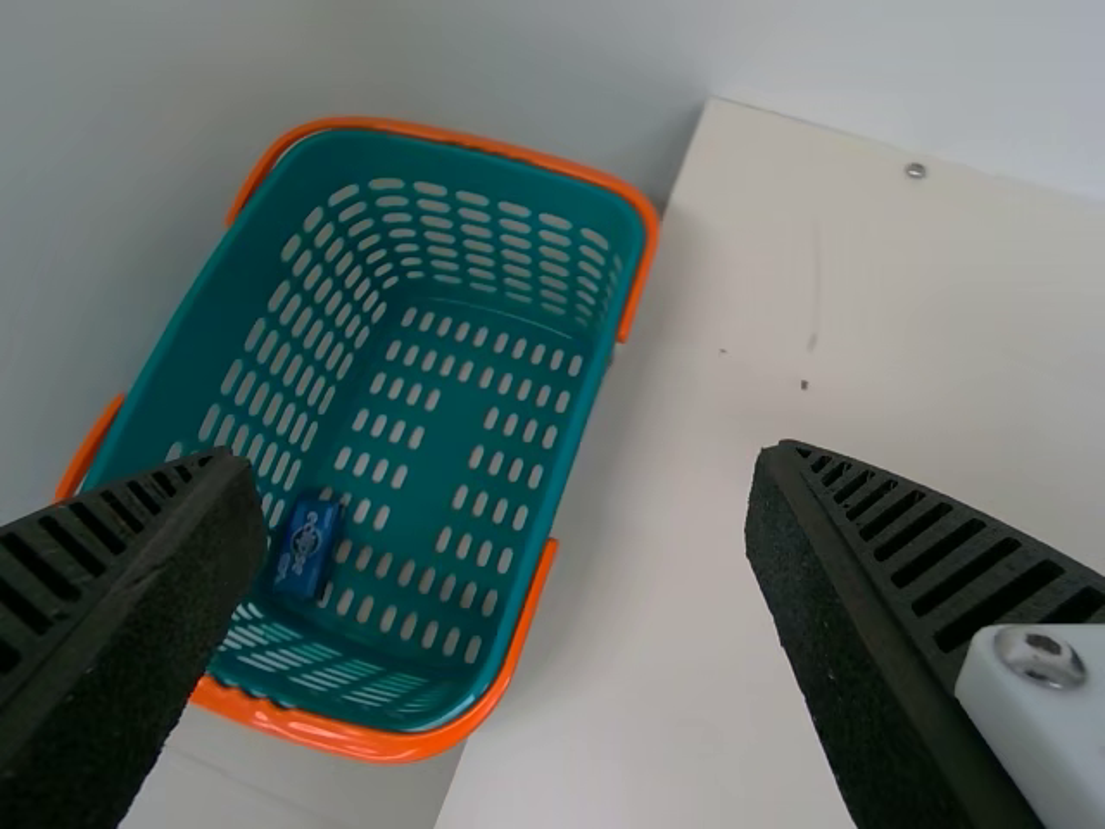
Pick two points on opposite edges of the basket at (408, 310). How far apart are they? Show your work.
Physical span ≈ 39.1 cm
Edges: (240, 720), (436, 130)
Span in pixels = √((436 − 240)² + (720 − 130)²) = 622 px
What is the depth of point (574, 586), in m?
0.406
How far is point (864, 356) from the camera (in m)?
0.457
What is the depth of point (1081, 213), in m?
0.497
